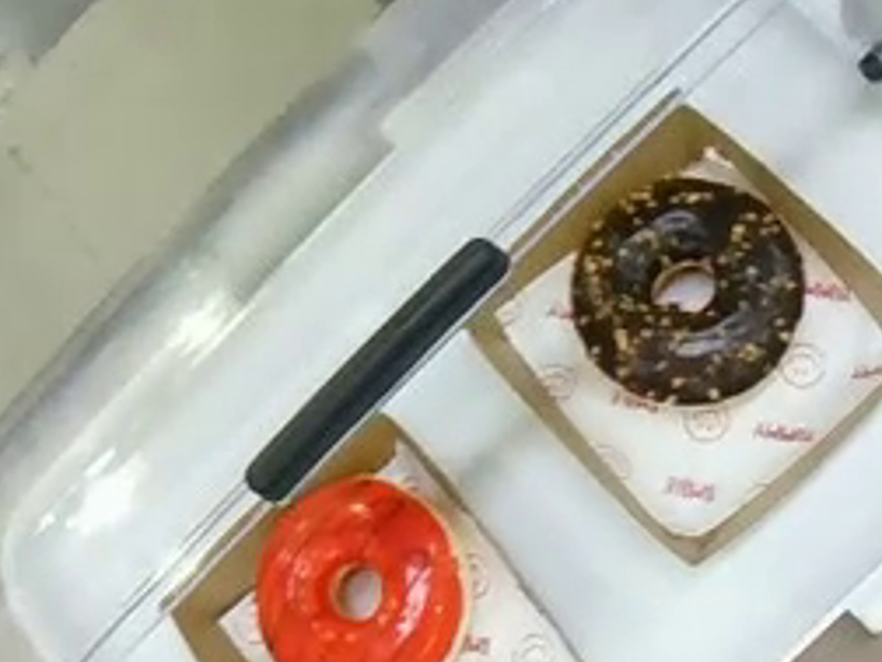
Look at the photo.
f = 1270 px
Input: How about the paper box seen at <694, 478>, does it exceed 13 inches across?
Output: No
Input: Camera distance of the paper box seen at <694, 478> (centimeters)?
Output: Roughly 50.6 centimeters from the viewpoint.
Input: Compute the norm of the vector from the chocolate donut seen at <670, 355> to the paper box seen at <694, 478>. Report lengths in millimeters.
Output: The distance is about 51 millimeters.
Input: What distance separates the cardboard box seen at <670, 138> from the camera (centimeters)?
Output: The depth is 52.0 centimeters.
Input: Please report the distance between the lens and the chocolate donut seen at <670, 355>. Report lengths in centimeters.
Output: It's 50.8 centimeters away.
